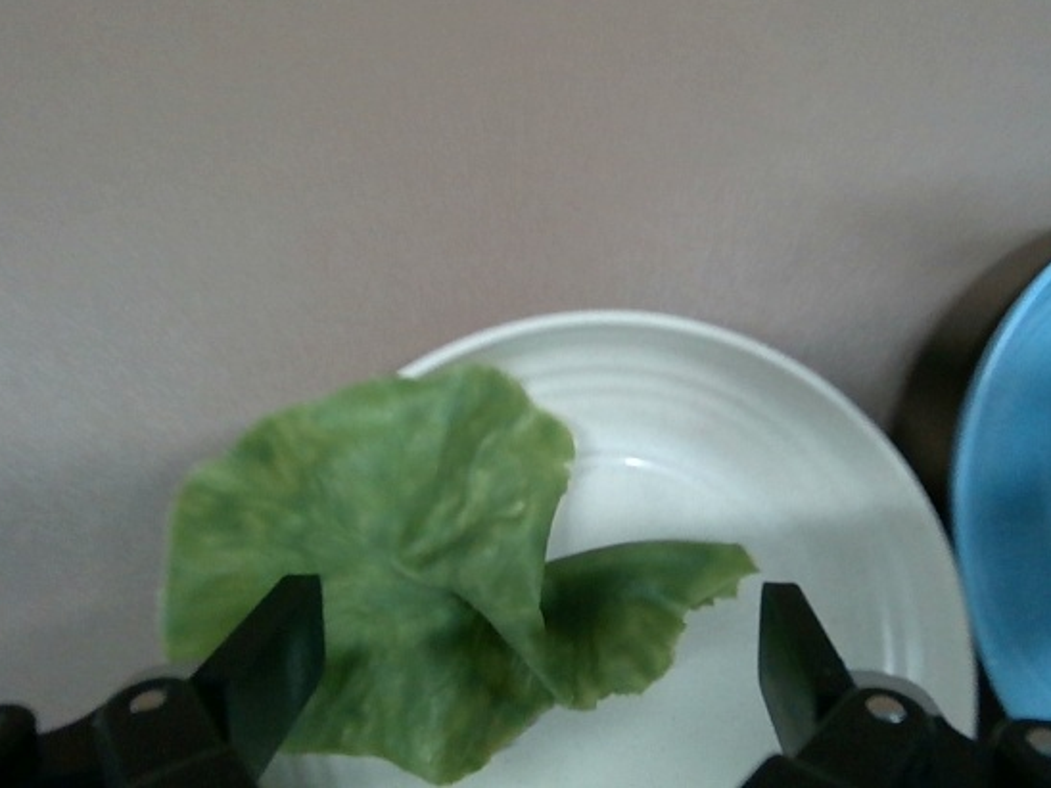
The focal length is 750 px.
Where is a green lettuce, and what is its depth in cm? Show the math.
Position in the image: (411, 560)
Edges: (236, 443), (589, 708)
Size in the image = sqrt((589 - 236)^2 + (708 - 443)^2) = 441 px
Actual size ≈ 11.1 cm
Depth = focal length * actual size / size in the image = 750 * 11.1 / 441 = 18.9 cm
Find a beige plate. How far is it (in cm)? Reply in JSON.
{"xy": [739, 445], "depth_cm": 21.2}
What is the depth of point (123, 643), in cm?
19.8
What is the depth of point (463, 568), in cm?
18.9
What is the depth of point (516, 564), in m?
0.189
